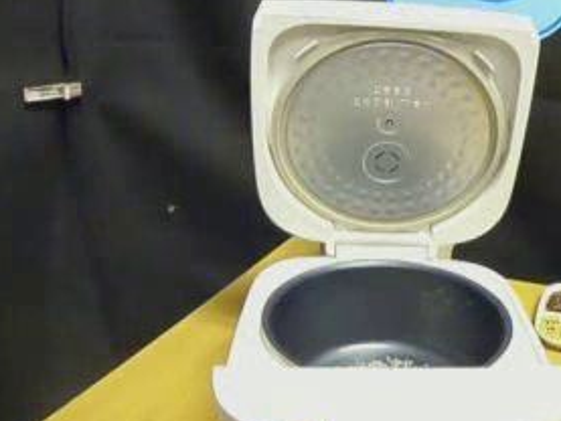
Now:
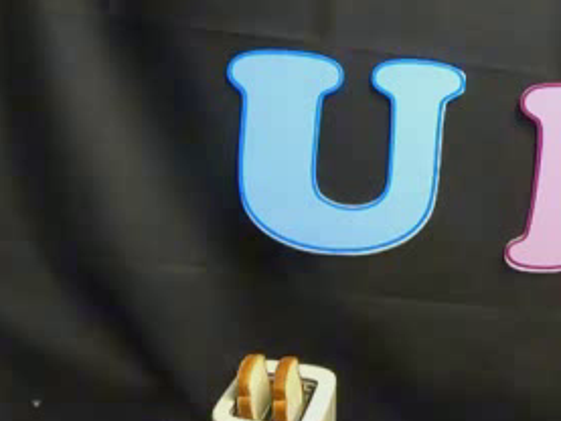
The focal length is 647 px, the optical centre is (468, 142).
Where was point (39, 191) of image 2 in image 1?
out of view
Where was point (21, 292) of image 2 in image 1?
[165, 94]
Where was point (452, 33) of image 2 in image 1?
out of view
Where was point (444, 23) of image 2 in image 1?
out of view
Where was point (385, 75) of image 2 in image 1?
out of view
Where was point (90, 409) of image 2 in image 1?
[222, 211]
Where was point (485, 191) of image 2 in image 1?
out of view
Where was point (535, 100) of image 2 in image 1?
out of view
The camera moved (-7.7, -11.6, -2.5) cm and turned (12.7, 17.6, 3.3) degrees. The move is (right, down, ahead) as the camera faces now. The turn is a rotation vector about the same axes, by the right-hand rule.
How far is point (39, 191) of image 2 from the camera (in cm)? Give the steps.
Same point in image 1: out of view, so can't triangulate
Depth ≈ 79.8 cm
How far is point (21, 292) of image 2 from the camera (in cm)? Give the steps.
Same point in image 1: (165, 94)
Lens distortion: too large to triangulate
Depth ≈ 78.4 cm
